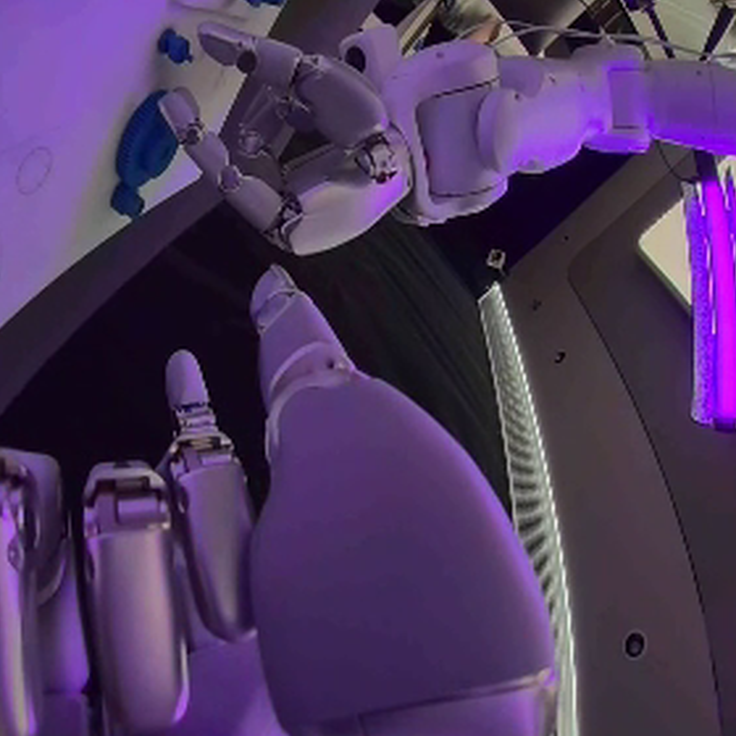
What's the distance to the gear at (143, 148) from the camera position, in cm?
19.3 cm.
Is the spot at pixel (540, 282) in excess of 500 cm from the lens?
No.
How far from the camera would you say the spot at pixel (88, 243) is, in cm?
20.9 cm.
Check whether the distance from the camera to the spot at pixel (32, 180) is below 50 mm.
No.
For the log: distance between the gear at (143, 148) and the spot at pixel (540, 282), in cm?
275.8 cm.
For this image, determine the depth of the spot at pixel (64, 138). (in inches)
5.0 in.
